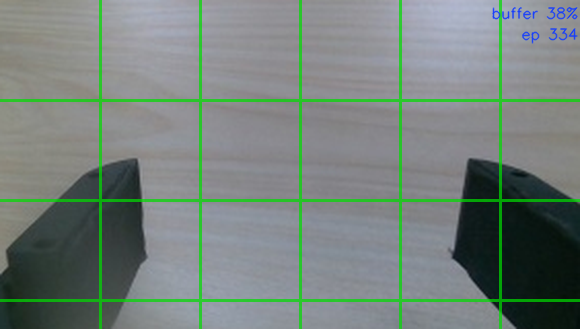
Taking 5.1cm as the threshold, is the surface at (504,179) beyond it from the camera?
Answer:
yes
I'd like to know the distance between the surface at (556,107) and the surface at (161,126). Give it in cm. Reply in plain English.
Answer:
My estimate is 16.2cm.
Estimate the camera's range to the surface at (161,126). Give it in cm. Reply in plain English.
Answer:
Roughly 19.0cm.
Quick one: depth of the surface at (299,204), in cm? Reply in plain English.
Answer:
It's about 16.8cm away.
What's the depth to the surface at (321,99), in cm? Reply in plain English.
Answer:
The camera is 19.3cm from the surface at (321,99).
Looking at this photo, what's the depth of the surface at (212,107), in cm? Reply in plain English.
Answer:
The surface at (212,107) sits about 19.4cm away.
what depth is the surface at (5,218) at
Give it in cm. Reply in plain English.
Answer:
The surface at (5,218) sits about 17.0cm away.
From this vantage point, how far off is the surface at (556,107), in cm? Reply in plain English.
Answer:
It's about 18.5cm away.
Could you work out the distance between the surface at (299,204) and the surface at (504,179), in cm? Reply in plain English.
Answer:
Somewhere around 8.8cm.
